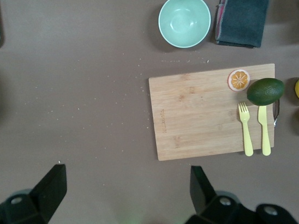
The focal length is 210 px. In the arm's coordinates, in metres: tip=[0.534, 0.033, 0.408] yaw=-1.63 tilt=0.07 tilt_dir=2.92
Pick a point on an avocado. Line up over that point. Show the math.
Avocado: at (264, 90)
Going straight down, the gripper lands at: (140, 88)
Offset right in the image ≈ 0.295 m
Offset up in the image ≈ 0.001 m
Image right, in the arm's axes = (cos(yaw), sin(yaw)) = (cos(-1.63), sin(-1.63)) = (-0.059, -0.998)
Image up, in the arm's axes = (-sin(yaw), cos(yaw)) = (0.998, -0.059)
Move = offset right × image right + offset up × image up = 0.295 × (-0.059, -0.998) + 0.001 × (0.998, -0.059) = (-0.016, -0.294) m
Target = tip + move = (0.534, 0.033) + (-0.016, -0.294) = (0.518, -0.261) m
Distance to move = √((-0.016)² + (-0.294)²) = 0.294 m
Lined up before the move (within 0.02 m)? 0.294 ≥ 0.02, so no
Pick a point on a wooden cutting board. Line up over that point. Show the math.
Wooden cutting board: at (212, 112)
Going straight down, the gripper lands at: (140, 88)
Offset right in the image ≈ 0.190 m
Offset up in the image ≈ -0.066 m
Image right, in the arm's axes = (cos(yaw), sin(yaw)) = (cos(-1.63), sin(-1.63)) = (-0.059, -0.998)
Image up, in the arm's axes = (-sin(yaw), cos(yaw)) = (0.998, -0.059)
Move = offset right × image right + offset up × image up = 0.190 × (-0.059, -0.998) + (-0.066) × (0.998, -0.059) = (-0.077, -0.186) m
Target = tip + move = (0.534, 0.033) + (-0.077, -0.186) = (0.457, -0.153) m
Distance to move = √((-0.077)² + (-0.186)²) = 0.201 m
Lined up before the move (within 0.02 m)? 0.201 ≥ 0.02, so no
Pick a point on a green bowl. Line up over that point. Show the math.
Green bowl: at (184, 20)
Going straight down, the gripper lands at: (140, 88)
Offset right in the image ≈ 0.111 m
Offset up in the image ≈ 0.171 m
Image right, in the arm's axes = (cos(yaw), sin(yaw)) = (cos(-1.63), sin(-1.63)) = (-0.059, -0.998)
Image up, in the arm's axes = (-sin(yaw), cos(yaw)) = (0.998, -0.059)
Move = offset right × image right + offset up × image up = 0.111 × (-0.059, -0.998) + 0.171 × (0.998, -0.059) = (0.164, -0.121) m
Target = tip + move = (0.534, 0.033) + (0.164, -0.121) = (0.698, -0.088) m
Distance to move = √(0.164² + (-0.121)²) = 0.204 m
Lined up before the move (within 0.02 m)? 0.204 ≥ 0.02, so no
